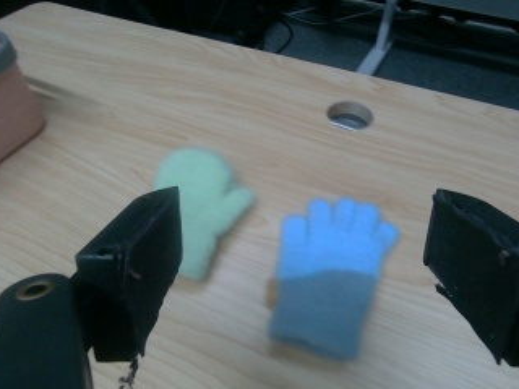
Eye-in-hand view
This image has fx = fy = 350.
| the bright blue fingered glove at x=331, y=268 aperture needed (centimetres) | 7 |
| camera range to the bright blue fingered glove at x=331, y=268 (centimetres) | 25 |
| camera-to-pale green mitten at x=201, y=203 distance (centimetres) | 27 |
